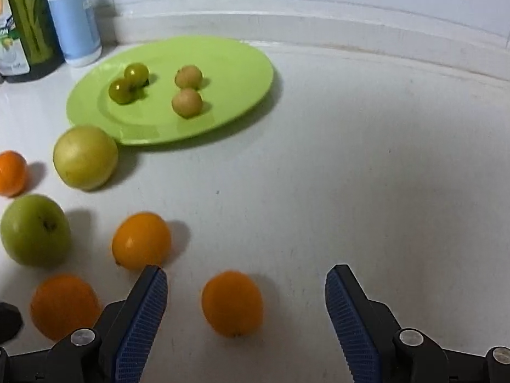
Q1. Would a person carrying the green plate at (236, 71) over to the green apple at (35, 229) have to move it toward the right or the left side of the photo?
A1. Left.

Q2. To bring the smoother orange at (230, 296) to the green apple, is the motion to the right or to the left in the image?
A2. Left.

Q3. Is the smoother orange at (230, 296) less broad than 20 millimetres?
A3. No.

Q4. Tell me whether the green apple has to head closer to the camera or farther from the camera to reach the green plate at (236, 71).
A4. Farther.

